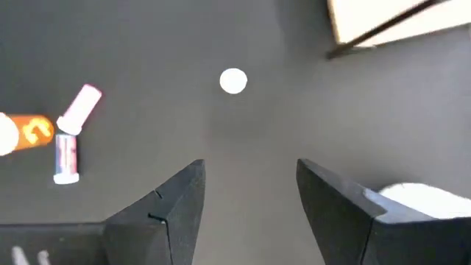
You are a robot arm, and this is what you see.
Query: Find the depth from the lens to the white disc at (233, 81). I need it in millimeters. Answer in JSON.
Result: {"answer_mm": 324}
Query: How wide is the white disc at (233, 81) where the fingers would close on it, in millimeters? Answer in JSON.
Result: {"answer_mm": 36}
